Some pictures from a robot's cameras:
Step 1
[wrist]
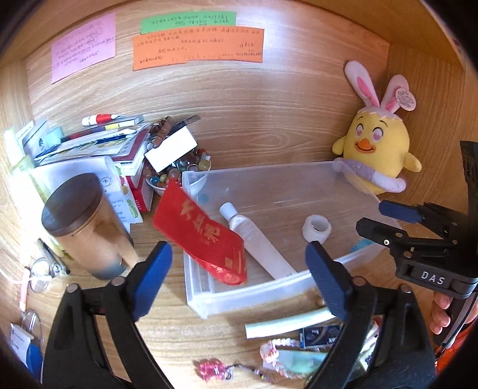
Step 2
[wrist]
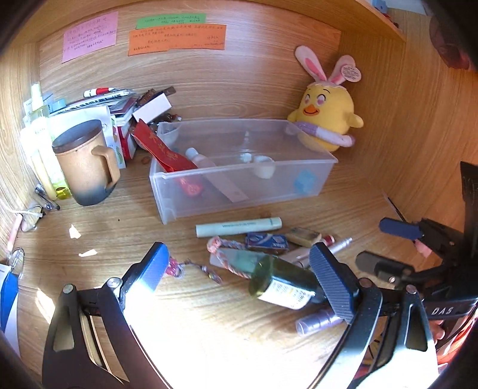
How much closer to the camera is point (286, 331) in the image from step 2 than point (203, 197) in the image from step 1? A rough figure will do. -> 128 millimetres.
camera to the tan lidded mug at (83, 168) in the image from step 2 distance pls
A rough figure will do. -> 181 millimetres.
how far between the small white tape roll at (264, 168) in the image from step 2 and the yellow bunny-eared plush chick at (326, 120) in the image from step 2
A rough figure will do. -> 234 millimetres.
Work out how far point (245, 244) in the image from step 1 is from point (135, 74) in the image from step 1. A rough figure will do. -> 304 millimetres.
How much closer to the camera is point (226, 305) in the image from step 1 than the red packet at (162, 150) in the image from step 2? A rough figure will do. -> 71 millimetres.
